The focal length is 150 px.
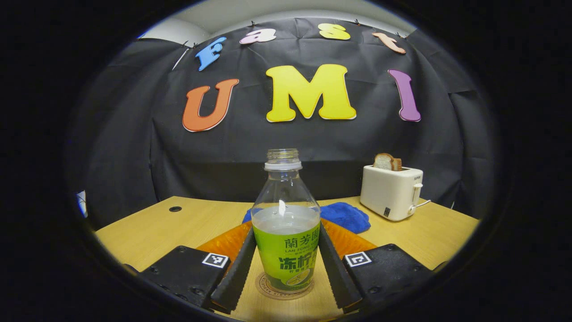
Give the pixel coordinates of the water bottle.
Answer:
(286, 232)

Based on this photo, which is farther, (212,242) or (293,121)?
(293,121)

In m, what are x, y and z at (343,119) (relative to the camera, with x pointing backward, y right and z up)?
(-0.434, 0.199, 0.169)

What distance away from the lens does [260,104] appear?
0.453m

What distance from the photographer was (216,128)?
47.6 cm

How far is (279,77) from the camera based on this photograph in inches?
17.02

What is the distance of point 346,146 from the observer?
0.443m

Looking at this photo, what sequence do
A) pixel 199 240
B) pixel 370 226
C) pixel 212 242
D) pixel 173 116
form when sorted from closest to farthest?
pixel 212 242, pixel 199 240, pixel 370 226, pixel 173 116

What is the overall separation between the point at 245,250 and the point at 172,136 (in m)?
0.685

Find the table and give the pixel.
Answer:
(147, 228)

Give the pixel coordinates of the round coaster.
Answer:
[268, 290]

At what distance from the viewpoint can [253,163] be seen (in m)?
0.463

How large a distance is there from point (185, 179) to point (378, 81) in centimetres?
96.1

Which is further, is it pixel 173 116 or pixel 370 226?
pixel 173 116

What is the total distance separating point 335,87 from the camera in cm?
42.4

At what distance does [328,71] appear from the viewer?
419mm

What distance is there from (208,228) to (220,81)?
25.05 inches

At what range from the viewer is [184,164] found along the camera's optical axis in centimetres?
50.0

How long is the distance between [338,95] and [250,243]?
52.6cm

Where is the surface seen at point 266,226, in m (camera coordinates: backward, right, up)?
(-0.100, -0.015, -0.057)
